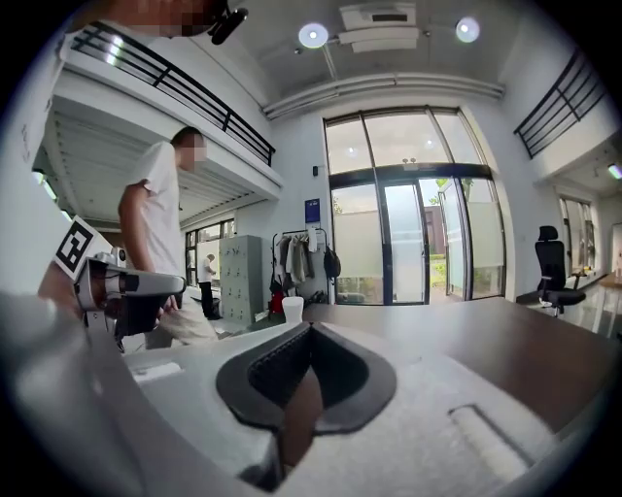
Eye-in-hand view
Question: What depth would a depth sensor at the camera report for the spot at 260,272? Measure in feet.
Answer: From where the picture was taken, the spot at 260,272 is about 9.7 ft away.

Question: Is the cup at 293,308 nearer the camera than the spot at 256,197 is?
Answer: Yes

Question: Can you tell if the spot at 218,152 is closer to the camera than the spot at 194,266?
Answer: Yes

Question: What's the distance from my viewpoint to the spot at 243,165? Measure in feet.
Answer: The depth of the spot at 243,165 is 6.4 ft.

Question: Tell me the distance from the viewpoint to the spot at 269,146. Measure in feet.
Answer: Measured from the camera, the spot at 269,146 is 9.1 ft away.

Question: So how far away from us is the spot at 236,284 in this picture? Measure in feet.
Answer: The photo places the spot at 236,284 at a depth of 8.8 ft.

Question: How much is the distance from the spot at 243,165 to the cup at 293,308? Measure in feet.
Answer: The segment joining the spot at 243,165 and the cup at 293,308 has a length of 7.9 ft.

